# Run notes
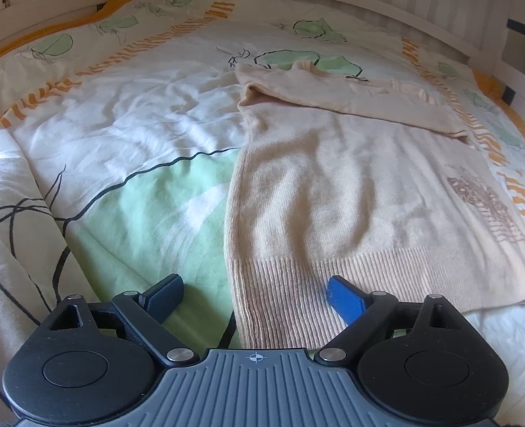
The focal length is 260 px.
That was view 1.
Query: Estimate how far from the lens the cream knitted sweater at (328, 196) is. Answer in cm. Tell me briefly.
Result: 17.6 cm from the camera.
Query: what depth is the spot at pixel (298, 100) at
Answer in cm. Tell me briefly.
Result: It's roughly 29.1 cm from the lens.
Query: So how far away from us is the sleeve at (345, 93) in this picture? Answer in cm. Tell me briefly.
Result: Maybe 33.0 cm.
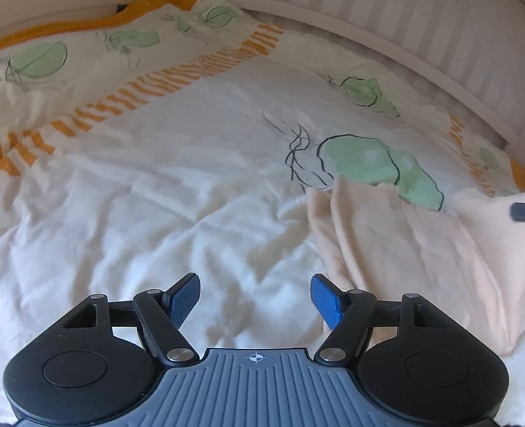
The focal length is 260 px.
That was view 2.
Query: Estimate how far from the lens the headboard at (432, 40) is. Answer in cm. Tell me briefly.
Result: It's 70.6 cm away.
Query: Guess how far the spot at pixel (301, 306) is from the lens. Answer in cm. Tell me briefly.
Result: I'd estimate 16.9 cm.
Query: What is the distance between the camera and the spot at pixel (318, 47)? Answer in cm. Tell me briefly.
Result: Roughly 74.5 cm.
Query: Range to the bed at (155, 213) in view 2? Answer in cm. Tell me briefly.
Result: About 18.9 cm.
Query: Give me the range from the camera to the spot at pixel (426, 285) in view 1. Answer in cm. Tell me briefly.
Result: Somewhere near 13.2 cm.
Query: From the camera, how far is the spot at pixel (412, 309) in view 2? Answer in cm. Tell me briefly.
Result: It's roughly 7.9 cm from the lens.
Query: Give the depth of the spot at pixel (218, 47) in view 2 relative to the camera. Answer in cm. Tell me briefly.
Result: Maybe 62.3 cm.
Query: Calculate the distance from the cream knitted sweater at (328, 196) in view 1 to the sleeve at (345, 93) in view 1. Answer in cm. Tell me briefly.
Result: I'd say 23.7 cm.
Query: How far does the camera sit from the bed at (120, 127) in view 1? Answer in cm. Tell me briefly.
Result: 22.8 cm.
